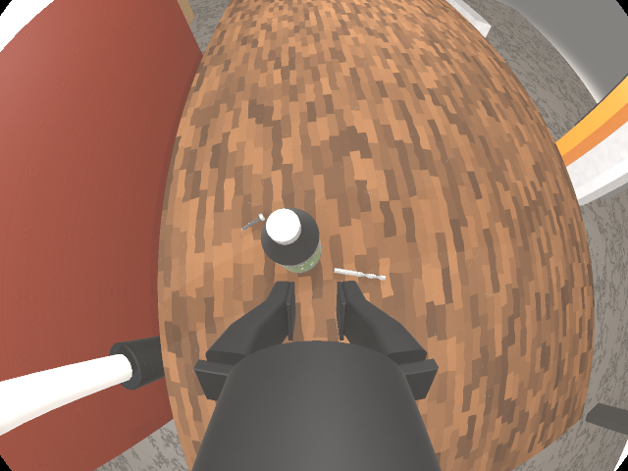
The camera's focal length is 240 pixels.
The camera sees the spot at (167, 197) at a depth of 368 millimetres.
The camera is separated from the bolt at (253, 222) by 339 millimetres.
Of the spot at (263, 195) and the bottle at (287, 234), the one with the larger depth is the spot at (263, 195).
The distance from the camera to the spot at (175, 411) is 277 millimetres.
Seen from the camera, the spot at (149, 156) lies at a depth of 711 millimetres.
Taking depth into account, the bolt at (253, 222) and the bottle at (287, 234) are 151 millimetres apart.
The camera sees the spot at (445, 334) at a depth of 293 millimetres.
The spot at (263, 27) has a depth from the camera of 492 millimetres.
